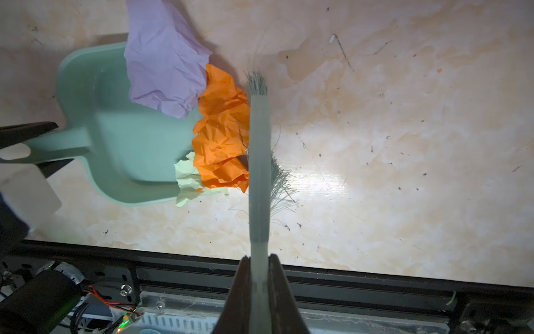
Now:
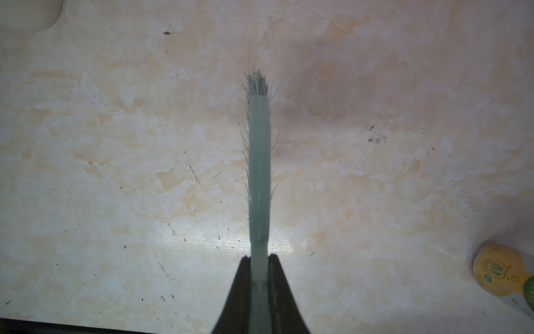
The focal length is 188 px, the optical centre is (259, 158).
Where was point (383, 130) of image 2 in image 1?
out of view
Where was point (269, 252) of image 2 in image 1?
[447, 168]
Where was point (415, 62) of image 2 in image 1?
out of view
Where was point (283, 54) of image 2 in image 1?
out of view
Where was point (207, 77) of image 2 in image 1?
out of view
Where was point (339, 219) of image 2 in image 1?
out of view
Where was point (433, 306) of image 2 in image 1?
out of view
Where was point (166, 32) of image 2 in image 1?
out of view
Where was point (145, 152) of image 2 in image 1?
[260, 16]
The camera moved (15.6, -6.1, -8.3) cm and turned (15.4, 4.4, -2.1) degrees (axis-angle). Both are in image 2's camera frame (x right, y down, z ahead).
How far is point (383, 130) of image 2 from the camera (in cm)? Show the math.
Match in image 1: out of view, so can't triangulate
Depth ~ 26.3 cm
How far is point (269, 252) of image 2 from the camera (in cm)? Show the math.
Match in image 1: (447, 168)
Lens distortion: small, but non-square pixels can throw off triangulation
Depth ~ 27.1 cm
